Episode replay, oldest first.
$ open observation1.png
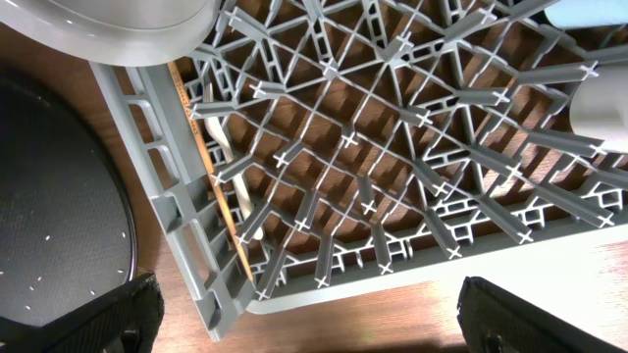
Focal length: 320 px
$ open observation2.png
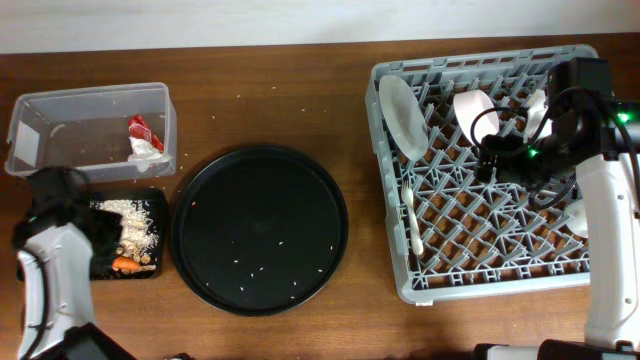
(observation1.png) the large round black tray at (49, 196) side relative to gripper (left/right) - left
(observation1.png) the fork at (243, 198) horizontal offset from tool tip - left by 6.9 cm
